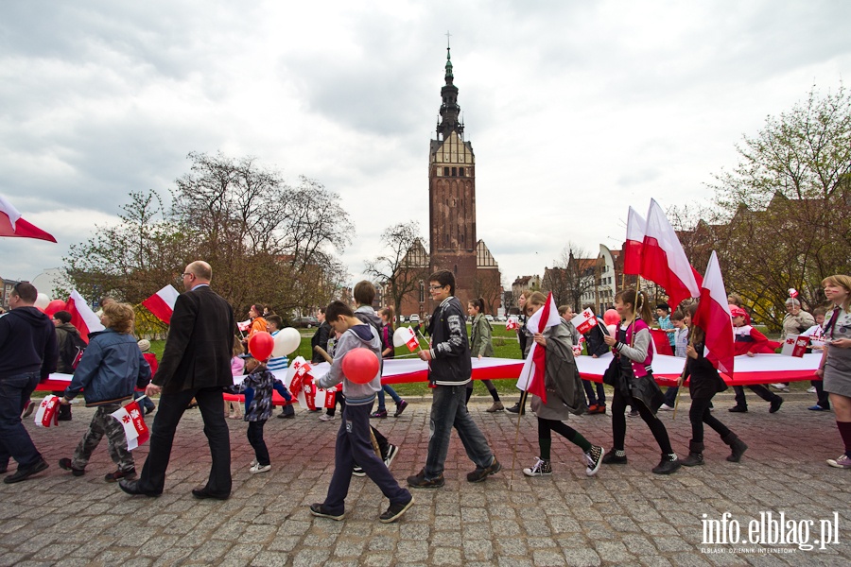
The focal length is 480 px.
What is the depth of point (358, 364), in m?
3.695
